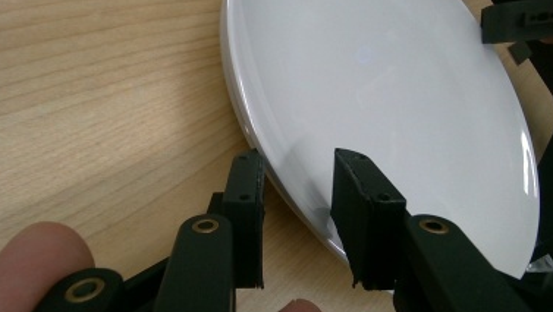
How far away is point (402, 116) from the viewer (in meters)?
0.182

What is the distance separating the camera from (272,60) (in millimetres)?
134

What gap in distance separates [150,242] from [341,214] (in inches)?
2.49

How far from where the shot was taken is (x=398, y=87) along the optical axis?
188mm

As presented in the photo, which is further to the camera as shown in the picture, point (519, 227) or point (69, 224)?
point (519, 227)

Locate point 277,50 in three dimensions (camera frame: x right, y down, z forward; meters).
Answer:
(0.001, -0.047, 0.140)

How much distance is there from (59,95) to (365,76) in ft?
0.474

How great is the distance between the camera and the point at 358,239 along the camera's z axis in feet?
0.255

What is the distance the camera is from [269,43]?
13.6cm

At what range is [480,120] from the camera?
21.1 centimetres

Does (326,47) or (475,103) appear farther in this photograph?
(475,103)

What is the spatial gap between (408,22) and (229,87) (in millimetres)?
160

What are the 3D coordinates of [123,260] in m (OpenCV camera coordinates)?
(-0.049, 0.033, 0.099)

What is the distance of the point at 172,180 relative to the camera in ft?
0.376

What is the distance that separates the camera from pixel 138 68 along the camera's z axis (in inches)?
4.76

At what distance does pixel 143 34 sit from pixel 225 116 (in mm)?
46

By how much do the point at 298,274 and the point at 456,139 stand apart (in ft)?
0.447

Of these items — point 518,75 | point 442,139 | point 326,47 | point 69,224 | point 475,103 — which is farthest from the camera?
point 518,75

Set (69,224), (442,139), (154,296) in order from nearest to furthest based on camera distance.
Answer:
(154,296), (69,224), (442,139)

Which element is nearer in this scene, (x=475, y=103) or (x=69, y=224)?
(x=69, y=224)

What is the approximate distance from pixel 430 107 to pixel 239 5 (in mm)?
138

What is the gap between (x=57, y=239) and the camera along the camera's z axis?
0.060m

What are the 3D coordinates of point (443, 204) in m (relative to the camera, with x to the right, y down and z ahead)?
(0.090, 0.026, 0.171)
